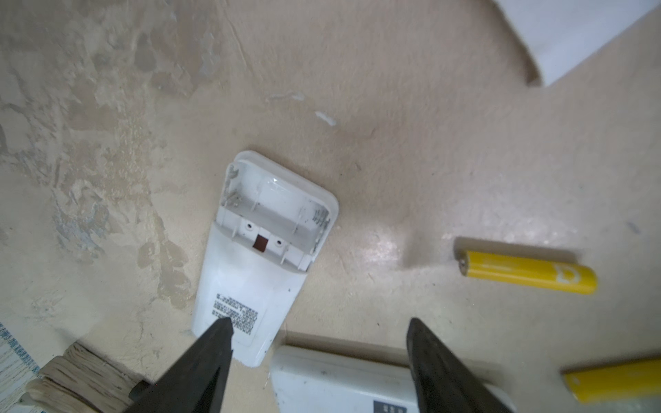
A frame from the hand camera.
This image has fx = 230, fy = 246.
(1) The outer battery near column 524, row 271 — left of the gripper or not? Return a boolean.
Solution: False
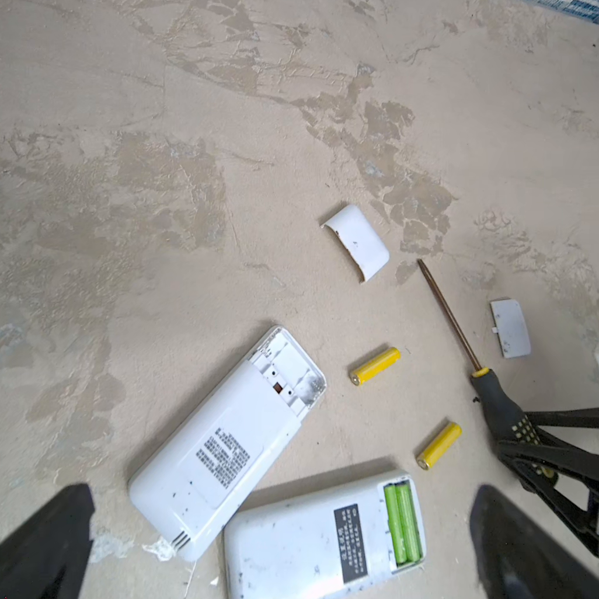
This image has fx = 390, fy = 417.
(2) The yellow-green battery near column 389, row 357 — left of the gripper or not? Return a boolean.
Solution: False
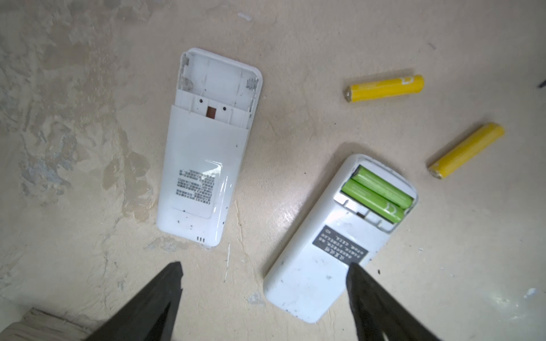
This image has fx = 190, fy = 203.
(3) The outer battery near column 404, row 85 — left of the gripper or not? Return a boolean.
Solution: False
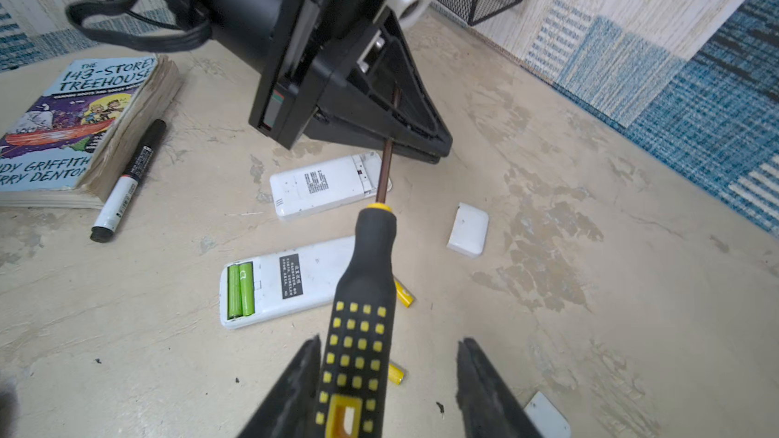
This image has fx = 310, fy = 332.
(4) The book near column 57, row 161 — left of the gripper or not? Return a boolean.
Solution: True
